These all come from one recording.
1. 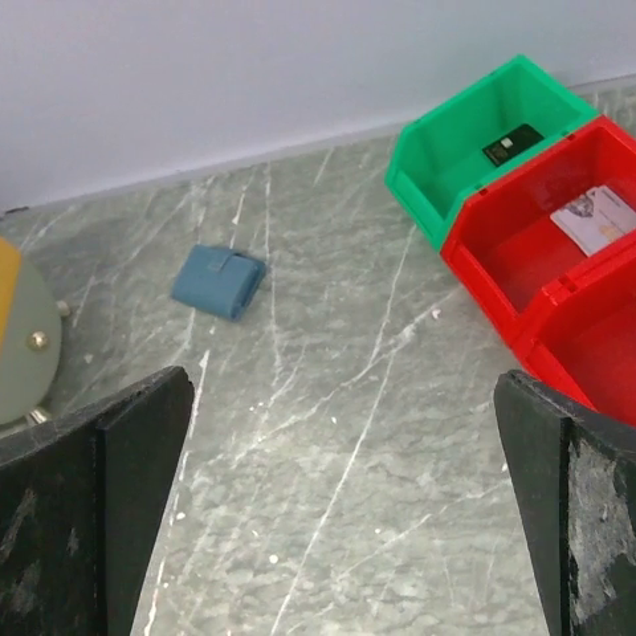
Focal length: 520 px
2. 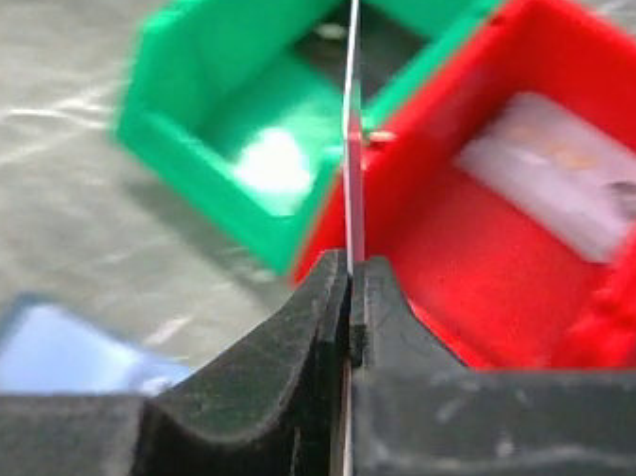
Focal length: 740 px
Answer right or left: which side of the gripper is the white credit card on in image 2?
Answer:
Right
